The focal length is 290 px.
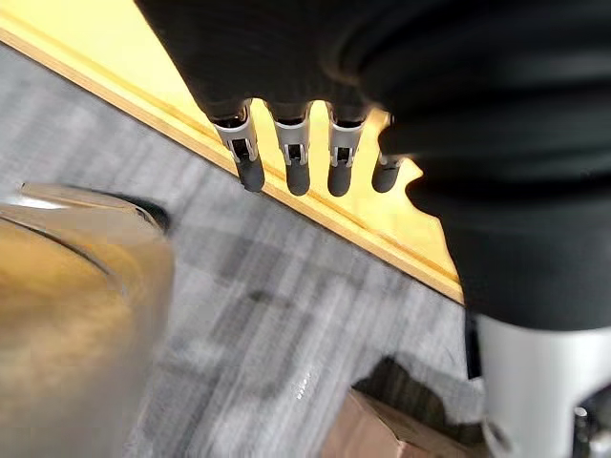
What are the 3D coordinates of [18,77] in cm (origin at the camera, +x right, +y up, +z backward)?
(-48.8, 26.5, -46.5)

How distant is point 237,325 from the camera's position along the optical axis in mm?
537

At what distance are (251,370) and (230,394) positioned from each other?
5.3 centimetres

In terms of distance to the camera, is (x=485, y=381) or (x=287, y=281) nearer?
(x=485, y=381)

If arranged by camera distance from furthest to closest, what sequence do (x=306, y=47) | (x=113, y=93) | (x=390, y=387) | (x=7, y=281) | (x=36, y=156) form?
(x=390, y=387), (x=36, y=156), (x=113, y=93), (x=7, y=281), (x=306, y=47)

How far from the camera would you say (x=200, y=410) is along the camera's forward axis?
1.673 feet

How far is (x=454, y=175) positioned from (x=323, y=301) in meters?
0.542

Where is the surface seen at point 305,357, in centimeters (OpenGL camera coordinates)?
(-1.7, -23.3, -56.8)

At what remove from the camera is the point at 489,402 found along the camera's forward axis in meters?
0.076

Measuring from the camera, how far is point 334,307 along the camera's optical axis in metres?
0.590

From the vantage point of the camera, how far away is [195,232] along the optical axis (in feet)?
1.727

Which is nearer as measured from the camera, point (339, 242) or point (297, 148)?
point (297, 148)

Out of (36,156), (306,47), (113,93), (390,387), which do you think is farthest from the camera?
(390,387)

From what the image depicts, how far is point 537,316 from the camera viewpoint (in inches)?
2.35

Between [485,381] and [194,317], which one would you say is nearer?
[485,381]

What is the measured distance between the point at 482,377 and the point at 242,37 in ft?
0.336

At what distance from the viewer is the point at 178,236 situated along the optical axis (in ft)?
1.699

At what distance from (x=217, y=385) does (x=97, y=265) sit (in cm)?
44.8

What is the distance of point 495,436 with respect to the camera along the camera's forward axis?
2.90 inches

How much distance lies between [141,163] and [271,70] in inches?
20.91

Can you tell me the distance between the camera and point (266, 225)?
0.562m

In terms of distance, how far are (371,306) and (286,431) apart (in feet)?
0.943

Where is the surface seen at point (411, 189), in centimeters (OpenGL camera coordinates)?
(2.5, 1.2, -7.4)
